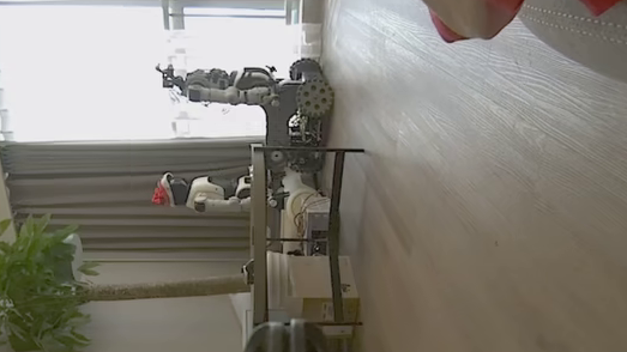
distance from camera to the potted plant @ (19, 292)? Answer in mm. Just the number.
3524
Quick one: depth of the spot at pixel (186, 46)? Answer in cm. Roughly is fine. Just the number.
396
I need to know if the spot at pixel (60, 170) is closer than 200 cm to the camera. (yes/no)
no
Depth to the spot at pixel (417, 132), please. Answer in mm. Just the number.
1779
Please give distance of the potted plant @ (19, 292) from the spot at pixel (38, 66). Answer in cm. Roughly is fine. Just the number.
151
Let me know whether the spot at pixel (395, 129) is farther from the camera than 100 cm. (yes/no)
yes
